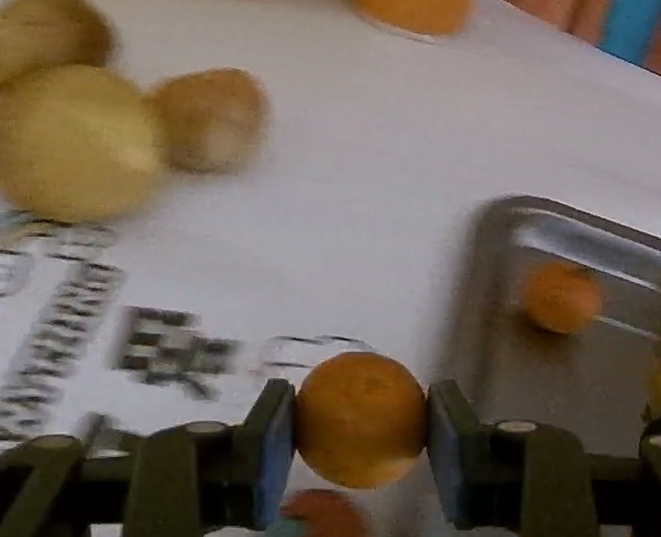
What's the camera's distance to the spot at <643, 116>? Reply in plain English. Answer: About 17.3 inches from the camera.
Let me know the depth of the spot at <317, 123>. Reply in plain English. Answer: I'd say 13.0 inches.
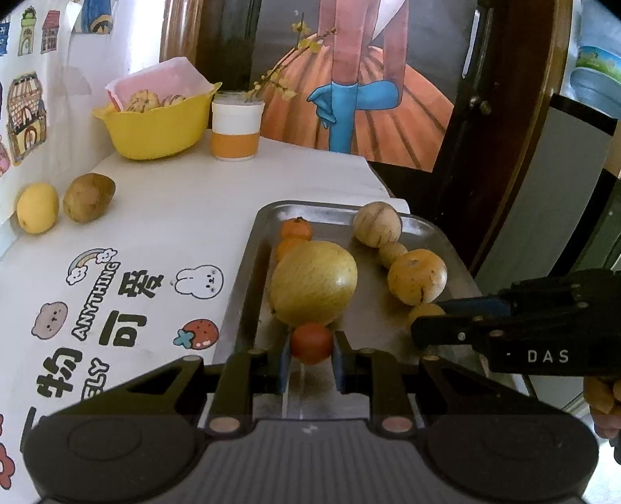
What's the camera's distance to the spot at <149, 339>? Reply in plain English. Answer: About 6.6 inches from the camera.
Let me know the depth of the spot at <164, 410>. Reply in plain English. Answer: I'd say 2.3 inches.
